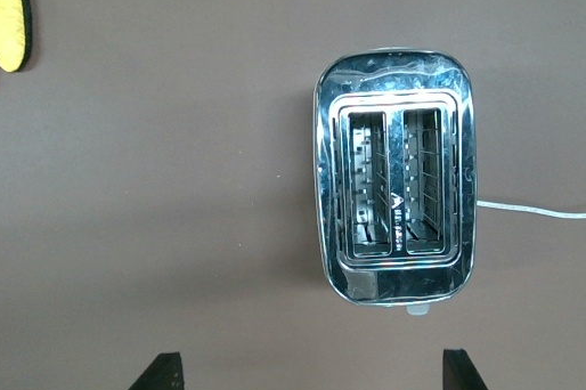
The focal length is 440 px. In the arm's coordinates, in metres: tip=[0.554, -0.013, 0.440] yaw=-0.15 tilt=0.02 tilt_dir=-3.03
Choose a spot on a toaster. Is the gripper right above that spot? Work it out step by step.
Toaster: at (395, 189)
Going straight down, the gripper lands at: (334, 226)
Gap right in the picture ~ 0.058 m
Gap up in the picture ~ 0.035 m
Picture right, in the arm's axes = (cos(yaw), sin(yaw)) = (cos(-0.15), sin(-0.15)) = (0.989, -0.149)
Picture up, in the arm's axes = (-sin(yaw), cos(yaw)) = (0.149, 0.989)
Move = gap right * picture right + gap up * picture up = 0.058 * (0.989, -0.149) + 0.035 * (0.149, 0.989) = (0.063, 0.026) m
Target = tip + move = (0.554, -0.013) + (0.063, 0.026) = (0.617, 0.013) m
Distance to move = sqrt(0.063**2 + 0.026**2) = 0.068 m
Lined up (within 0.02 m)? 0.068 >= 0.02, so no
